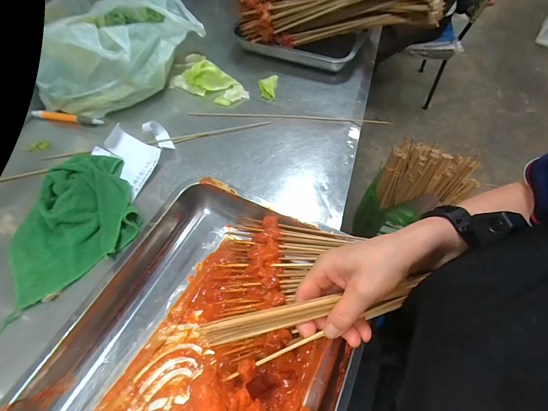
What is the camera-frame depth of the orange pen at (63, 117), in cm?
52.3
